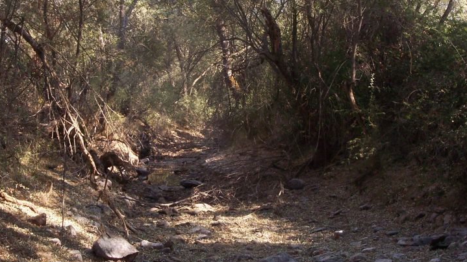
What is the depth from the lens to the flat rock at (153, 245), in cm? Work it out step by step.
Edge pixels: (139, 244), (163, 245)
True size across the line of sight ≈ 32.5 cm
Size in the image = √((163 − 139)² + (245 − 244)²) = 24 px
Focal length ≈ 580 px
Depth = focal length × true size / size in the image = 580 × 32.5 / 24 = 785.4 cm
